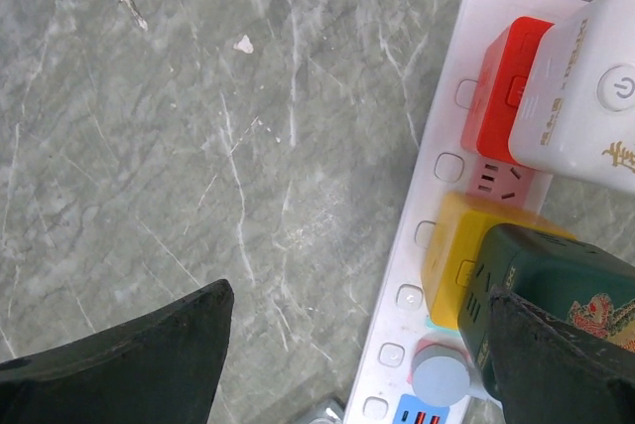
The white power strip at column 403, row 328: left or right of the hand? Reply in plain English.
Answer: Aligning the TCP with the white power strip at column 403, row 328 requires a shift to the right.
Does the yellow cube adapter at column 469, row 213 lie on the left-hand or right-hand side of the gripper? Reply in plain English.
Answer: The lateral correction needed for the yellow cube adapter at column 469, row 213 is to the right.
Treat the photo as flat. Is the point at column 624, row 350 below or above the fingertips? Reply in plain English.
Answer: The point at column 624, row 350 appears below the fingertips in the photo.
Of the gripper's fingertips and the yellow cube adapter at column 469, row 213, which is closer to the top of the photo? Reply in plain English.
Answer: The yellow cube adapter at column 469, row 213 is closer to the top edge than the gripper's fingertips.
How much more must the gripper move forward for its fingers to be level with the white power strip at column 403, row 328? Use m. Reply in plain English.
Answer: The approach depth from the fingertips to the white power strip at column 403, row 328 is about 0.050 m.
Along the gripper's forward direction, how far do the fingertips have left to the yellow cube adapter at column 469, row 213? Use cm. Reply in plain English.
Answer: Only counting the approach direction, the yellow cube adapter at column 469, row 213 is forward of the fingertip plane by 4.8 cm.
